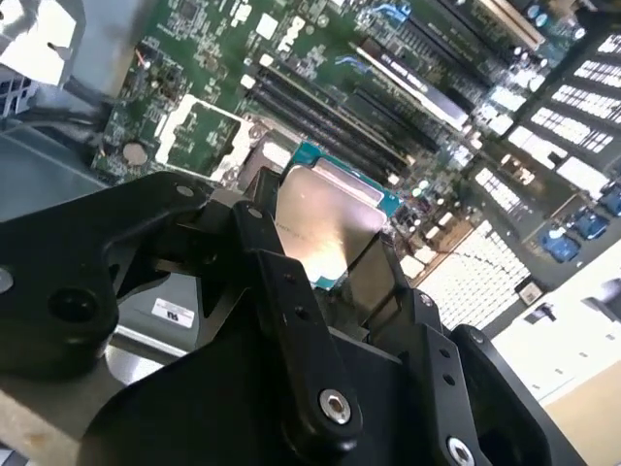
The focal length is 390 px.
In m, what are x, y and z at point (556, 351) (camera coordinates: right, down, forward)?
(0.332, 0.161, 0.510)

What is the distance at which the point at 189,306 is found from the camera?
29.6cm

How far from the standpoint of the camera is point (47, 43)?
0.213 m

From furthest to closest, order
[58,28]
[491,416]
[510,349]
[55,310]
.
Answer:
1. [510,349]
2. [58,28]
3. [491,416]
4. [55,310]

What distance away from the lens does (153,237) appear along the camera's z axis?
0.295 ft

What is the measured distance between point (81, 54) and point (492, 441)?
1.200 feet

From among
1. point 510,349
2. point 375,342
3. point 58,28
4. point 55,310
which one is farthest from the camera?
point 510,349

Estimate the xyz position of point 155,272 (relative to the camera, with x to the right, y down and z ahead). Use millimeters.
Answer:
(-39, 10, 97)

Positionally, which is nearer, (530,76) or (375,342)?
(375,342)

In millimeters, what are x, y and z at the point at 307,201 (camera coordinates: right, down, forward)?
(-1, -11, 134)

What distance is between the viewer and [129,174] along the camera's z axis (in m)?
0.343

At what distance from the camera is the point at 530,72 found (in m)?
0.301

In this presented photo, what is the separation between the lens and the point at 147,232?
0.282ft

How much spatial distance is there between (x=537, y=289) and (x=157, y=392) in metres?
0.243

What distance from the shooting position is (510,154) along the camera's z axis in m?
0.306

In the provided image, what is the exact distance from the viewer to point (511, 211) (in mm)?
279

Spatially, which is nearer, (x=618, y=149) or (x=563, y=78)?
(x=618, y=149)

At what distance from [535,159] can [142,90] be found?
0.308 metres

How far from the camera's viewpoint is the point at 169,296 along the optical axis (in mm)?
292

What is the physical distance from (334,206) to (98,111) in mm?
288

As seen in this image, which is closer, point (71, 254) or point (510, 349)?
point (71, 254)

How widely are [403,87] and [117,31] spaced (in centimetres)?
22.5
